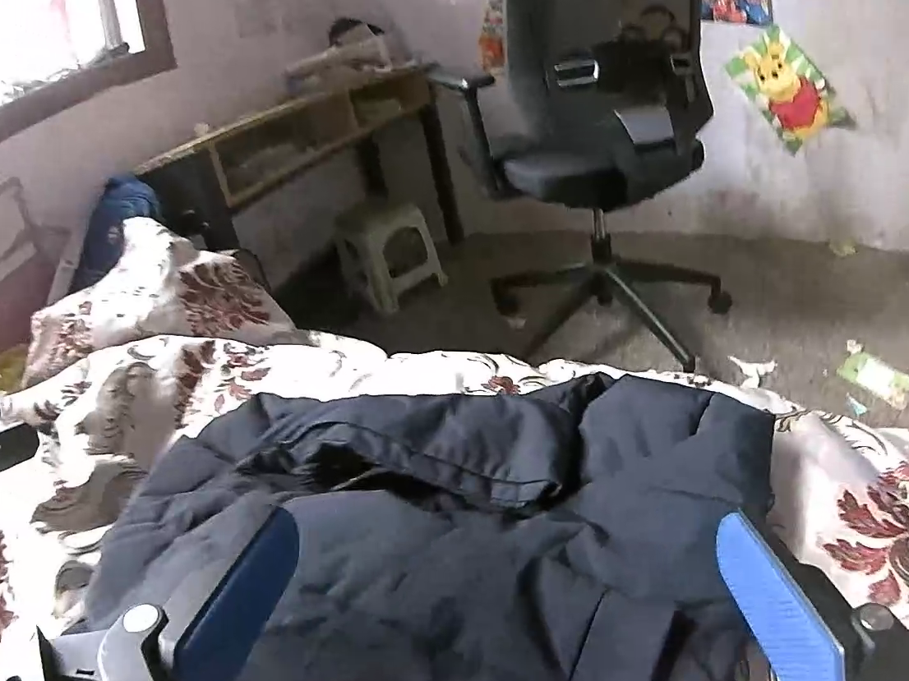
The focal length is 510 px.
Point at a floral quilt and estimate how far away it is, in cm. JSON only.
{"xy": [144, 356], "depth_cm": 52.7}
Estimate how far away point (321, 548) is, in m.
0.252
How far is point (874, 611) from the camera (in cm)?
6.2
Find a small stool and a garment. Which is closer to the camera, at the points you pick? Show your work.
Small stool: at (362, 233), depth ≈ 144.5 cm
Garment: at (496, 660), depth ≈ 21.3 cm
Depths: 21.3 < 144.5
Closer to the camera: garment
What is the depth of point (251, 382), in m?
0.541
